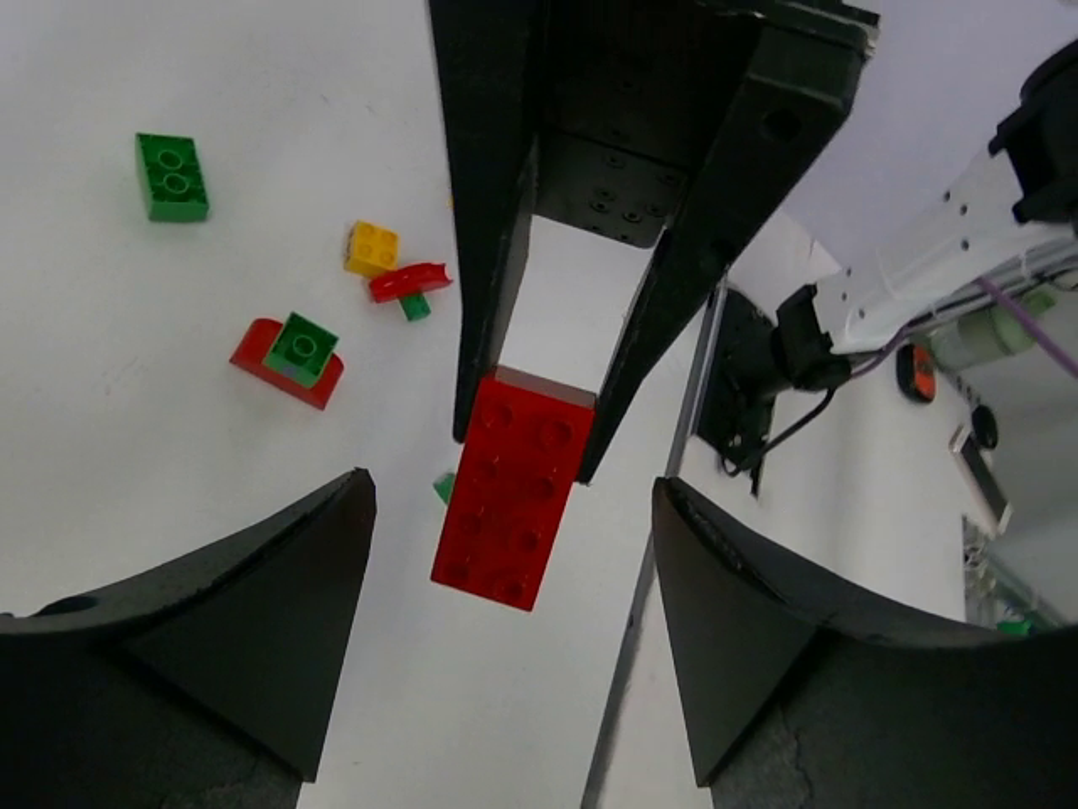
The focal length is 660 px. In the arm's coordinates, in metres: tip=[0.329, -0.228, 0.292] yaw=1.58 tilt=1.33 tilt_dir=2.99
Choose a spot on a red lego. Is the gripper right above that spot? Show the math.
Red lego: at (529, 428)
Going straight down, the gripper lands at: (436, 520)
Error right in the image ≈ 0.013 m
Error up in the image ≈ 0.022 m
Image right, in the arm's axes = (cos(yaw), sin(yaw)) = (cos(1.58), sin(1.58)) = (-0.009, 1.000)
Image up, in the arm's axes = (-sin(yaw), cos(yaw)) = (-1.000, -0.009)
Move = error right * image right + error up * image up = 0.013 * (-0.009, 1.000) + 0.022 * (-1.000, -0.009) = (-0.022, 0.013) m
New position = tip + move = (0.329, -0.228) + (-0.022, 0.013) = (0.307, -0.215) m
Length of the move = sqrt((-0.022)^2 + 0.013^2) = 0.026 m
Lined up (within 0.02 m)? 0.026 >= 0.02, so no
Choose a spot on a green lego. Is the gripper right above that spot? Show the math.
Green lego: at (413, 304)
Going straight down, the gripper lands at: (436, 520)
Error right in the image ≈ 0.073 m (measured parallel to the ground, though from here the point appears left of the landing spot)
Error up in the image ≈ 0.214 m
Image right, in the arm's axes = (cos(yaw), sin(yaw)) = (cos(1.58), sin(1.58)) = (-0.009, 1.000)
Image up, in the arm's axes = (-sin(yaw), cos(yaw)) = (-1.000, -0.009)
Move = error right * image right + error up * image up = 0.073 * (-0.009, 1.000) + 0.214 * (-1.000, -0.009) = (-0.215, 0.071) m
New position = tip + move = (0.329, -0.228) + (-0.215, 0.071) = (0.114, -0.157) m
Length of the move = sqrt((-0.215)^2 + 0.071^2) = 0.226 m
Lined up (within 0.02 m)? 0.226 >= 0.02, so no
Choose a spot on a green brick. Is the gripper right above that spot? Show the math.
Green brick: at (170, 176)
Going straight down, the gripper lands at: (436, 520)
Error right in the image ≈ -0.094 m
Error up in the image ≈ 0.236 m
Image right, in the arm's axes = (cos(yaw), sin(yaw)) = (cos(1.58), sin(1.58)) = (-0.009, 1.000)
Image up, in the arm's axes = (-sin(yaw), cos(yaw)) = (-1.000, -0.009)
Move = error right * image right + error up * image up = -0.094 * (-0.009, 1.000) + 0.236 * (-1.000, -0.009) = (-0.235, -0.096) m
New position = tip + move = (0.329, -0.228) + (-0.235, -0.096) = (0.094, -0.324) m
Length of the move = sqrt((-0.235)^2 + (-0.096)^2) = 0.254 m
Lined up (within 0.02 m)? 0.254 >= 0.02, so no
